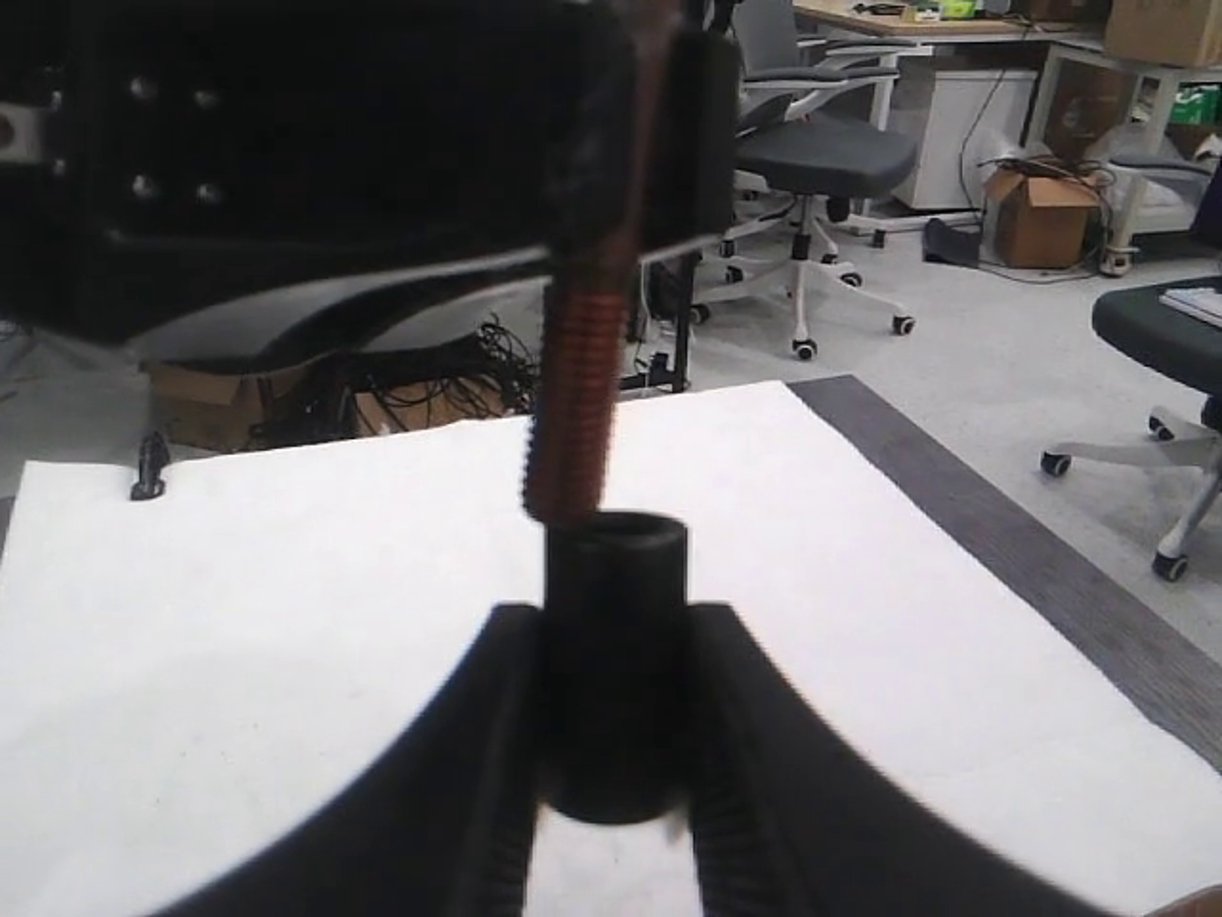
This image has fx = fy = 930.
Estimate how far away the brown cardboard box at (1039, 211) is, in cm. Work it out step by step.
Real size ≈ 29.1 cm
Edges: (1031, 267), (1044, 178)
Size in the image = √((1044 − 1031)² + (267 − 178)²) = 90 px
Distance from the camera = focal length × real size / size in the image = 930 × 29.1 / 90 = 300.7 cm
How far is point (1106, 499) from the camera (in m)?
1.931
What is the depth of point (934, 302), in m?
2.873
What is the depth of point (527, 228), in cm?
9.3
